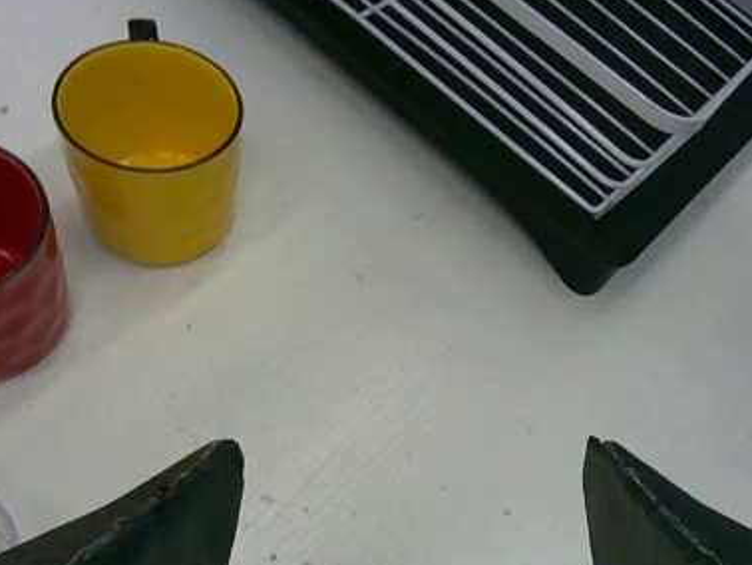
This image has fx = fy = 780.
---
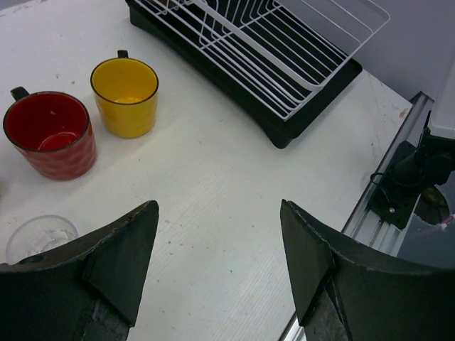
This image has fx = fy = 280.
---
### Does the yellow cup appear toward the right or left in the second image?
Left.

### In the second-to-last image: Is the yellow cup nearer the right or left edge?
Left.

